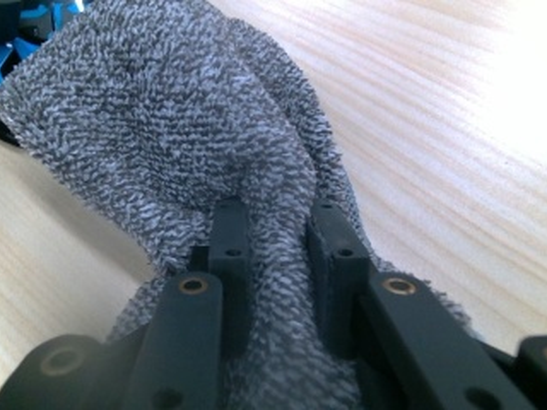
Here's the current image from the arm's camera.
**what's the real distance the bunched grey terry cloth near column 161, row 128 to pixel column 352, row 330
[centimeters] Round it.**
Around 6 cm.

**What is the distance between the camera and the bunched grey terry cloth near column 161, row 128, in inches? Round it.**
4 in from the camera.

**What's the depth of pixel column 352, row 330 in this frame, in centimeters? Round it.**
It's roughly 7 cm from the lens.

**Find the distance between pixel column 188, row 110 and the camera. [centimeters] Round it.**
Pixel column 188, row 110 sits about 9 cm away.

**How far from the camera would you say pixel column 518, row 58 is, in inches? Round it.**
7 in.

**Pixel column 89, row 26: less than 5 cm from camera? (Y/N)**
N

